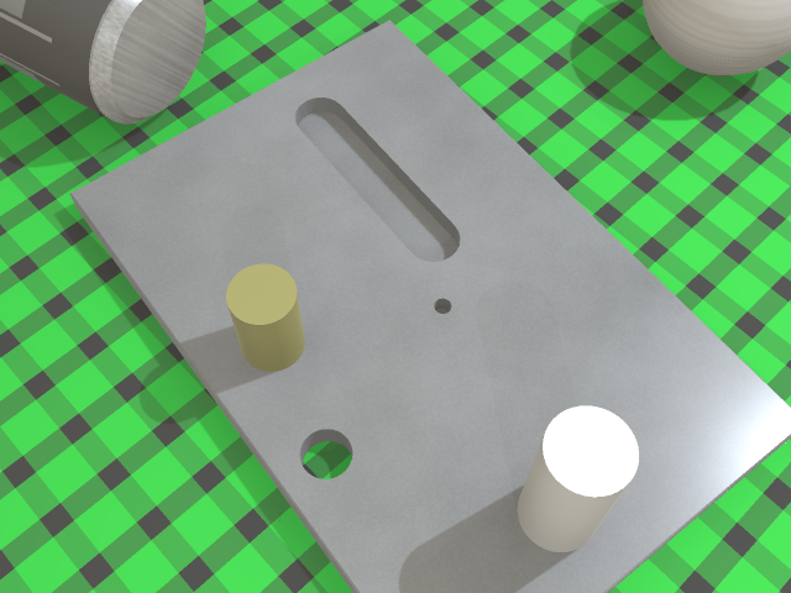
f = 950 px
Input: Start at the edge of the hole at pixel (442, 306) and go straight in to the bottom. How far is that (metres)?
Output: 0.006 m.
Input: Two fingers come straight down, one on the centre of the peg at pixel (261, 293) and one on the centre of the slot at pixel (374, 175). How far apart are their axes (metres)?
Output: 0.065 m.
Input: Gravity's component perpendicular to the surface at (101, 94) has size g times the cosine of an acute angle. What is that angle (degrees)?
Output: 87 deg.
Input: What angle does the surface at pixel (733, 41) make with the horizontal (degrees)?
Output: 84 deg.
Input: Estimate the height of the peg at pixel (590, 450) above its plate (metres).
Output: 0.045 m.
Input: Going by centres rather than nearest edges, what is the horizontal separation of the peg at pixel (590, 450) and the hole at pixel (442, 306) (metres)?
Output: 0.067 m.
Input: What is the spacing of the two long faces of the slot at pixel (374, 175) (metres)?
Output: 0.016 m.
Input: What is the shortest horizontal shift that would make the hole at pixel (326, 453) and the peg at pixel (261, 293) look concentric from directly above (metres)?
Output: 0.037 m.
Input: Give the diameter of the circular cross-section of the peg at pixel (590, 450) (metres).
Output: 0.021 m.
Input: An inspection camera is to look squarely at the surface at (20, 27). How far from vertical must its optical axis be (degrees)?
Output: 61 deg.
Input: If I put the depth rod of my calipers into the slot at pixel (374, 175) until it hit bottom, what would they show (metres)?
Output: 0.007 m.
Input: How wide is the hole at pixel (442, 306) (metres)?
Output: 0.005 m.
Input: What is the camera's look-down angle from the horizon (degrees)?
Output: 60 deg.
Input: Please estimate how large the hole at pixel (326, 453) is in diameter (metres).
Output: 0.014 m.
